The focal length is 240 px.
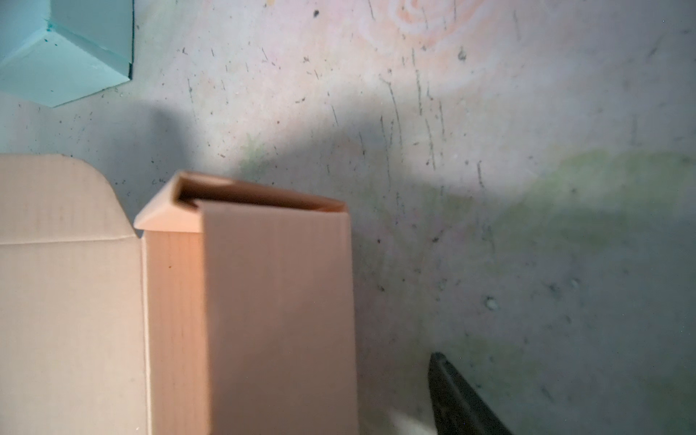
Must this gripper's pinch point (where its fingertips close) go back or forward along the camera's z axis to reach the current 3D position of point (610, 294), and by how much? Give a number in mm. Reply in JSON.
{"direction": "back", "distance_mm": 17}

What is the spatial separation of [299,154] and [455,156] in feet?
0.240

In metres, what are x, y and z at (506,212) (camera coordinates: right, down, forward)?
(0.055, -0.005, 0.089)

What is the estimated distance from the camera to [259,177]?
135mm

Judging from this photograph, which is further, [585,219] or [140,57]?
[140,57]

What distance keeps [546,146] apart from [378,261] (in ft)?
0.237

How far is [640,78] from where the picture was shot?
7.5 centimetres

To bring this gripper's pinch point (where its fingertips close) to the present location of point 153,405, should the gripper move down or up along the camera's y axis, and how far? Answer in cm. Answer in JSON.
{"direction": "down", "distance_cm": 2.9}

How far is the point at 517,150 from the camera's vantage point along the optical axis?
0.088 metres

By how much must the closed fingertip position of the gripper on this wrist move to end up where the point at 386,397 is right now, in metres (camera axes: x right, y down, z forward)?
(0.015, 0.018, 0.012)

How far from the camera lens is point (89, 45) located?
6.46 inches

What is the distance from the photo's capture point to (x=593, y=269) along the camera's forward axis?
3.12 inches

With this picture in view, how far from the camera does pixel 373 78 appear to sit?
0.357 ft

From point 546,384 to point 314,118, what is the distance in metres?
0.137

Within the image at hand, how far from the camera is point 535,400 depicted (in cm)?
8.5

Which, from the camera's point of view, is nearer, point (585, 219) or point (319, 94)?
point (585, 219)

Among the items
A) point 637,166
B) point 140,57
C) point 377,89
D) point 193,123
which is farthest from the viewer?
point 140,57

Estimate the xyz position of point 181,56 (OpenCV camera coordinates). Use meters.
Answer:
(-0.114, -0.106, 0.162)

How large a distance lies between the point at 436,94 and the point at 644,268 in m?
0.086

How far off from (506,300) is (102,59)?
0.278 metres

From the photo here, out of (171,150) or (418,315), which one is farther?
(171,150)

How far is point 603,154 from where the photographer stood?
3.09 inches

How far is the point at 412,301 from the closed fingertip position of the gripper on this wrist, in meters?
0.034

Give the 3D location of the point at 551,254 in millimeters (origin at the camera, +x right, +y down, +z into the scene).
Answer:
(67, 8, 84)

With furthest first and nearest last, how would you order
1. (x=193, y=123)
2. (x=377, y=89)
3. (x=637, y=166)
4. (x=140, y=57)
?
(x=140, y=57)
(x=193, y=123)
(x=377, y=89)
(x=637, y=166)

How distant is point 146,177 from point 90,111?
102 millimetres

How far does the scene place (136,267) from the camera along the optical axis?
0.122 metres
